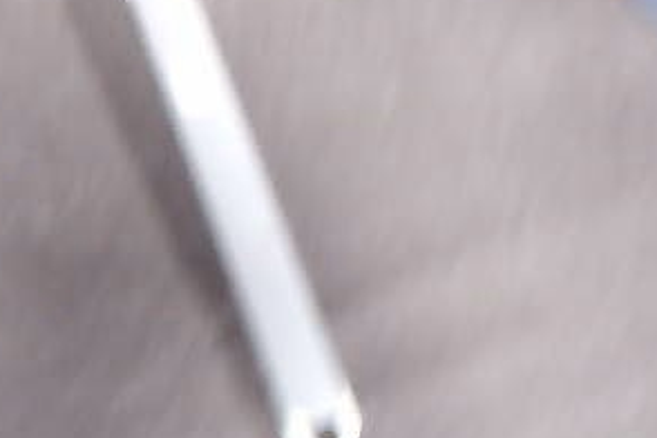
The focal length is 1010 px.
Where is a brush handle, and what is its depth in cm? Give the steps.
Location: (313, 403)
Opposite edges: (208, 218), (276, 194)
Apparent size = sqrt((276 - 208)^2 + (218 - 194)^2) = 72 px
Actual size: about 2.2 cm
Distance = focal length * actual size / apparent size = 1010 * 2.2 / 72 = 30.9 cm
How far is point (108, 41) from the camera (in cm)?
32.7
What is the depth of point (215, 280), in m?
0.308
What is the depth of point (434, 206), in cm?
32.3
